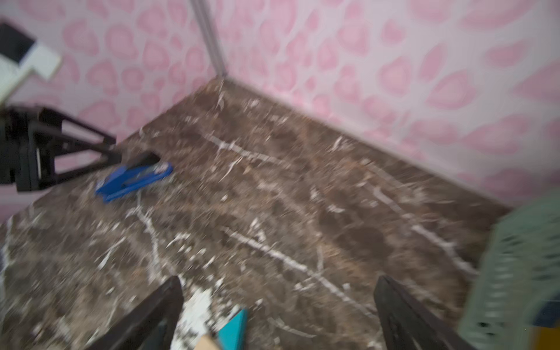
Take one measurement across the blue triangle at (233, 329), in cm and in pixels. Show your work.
True size: about 3.0 cm
Opposite edges: (223, 327), (244, 331)
Size in pixels = sqrt((244 - 223)^2 + (331 - 327)^2) = 21 px
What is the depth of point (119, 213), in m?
0.407
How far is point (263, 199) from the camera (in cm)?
38.6
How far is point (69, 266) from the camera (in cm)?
35.8
